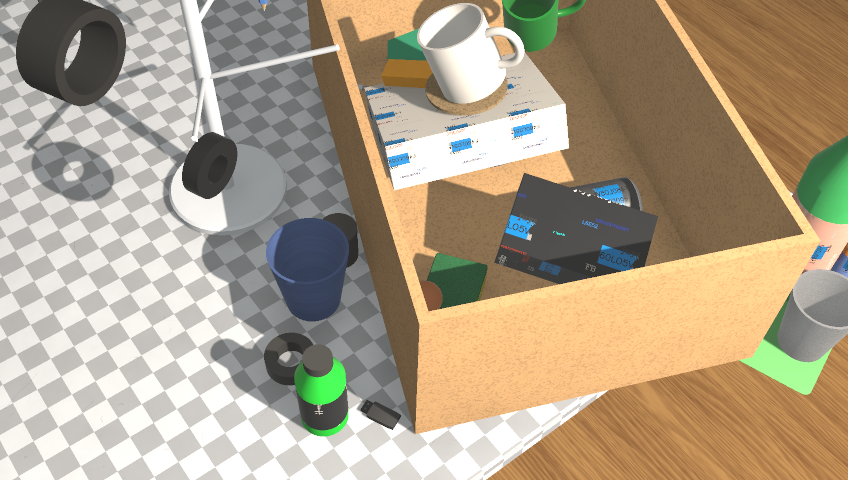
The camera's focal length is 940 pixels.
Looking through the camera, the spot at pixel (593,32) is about 1.33 meters away.
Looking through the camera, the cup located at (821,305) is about 1.08 meters away.
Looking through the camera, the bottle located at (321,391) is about 0.94 meters away.
